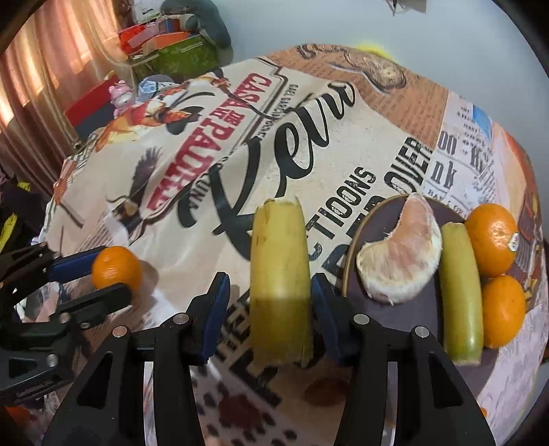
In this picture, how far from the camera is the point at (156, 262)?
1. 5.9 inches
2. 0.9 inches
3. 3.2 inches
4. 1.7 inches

1. 5.9 inches

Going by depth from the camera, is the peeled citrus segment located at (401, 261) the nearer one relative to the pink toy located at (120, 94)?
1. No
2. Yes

2. Yes

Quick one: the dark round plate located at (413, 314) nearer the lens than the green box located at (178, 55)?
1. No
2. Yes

2. Yes

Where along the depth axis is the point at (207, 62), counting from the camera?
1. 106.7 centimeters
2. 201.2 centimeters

1. 106.7 centimeters

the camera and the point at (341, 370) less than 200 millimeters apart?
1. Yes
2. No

1. Yes

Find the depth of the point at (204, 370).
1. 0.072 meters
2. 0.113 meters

2. 0.113 meters

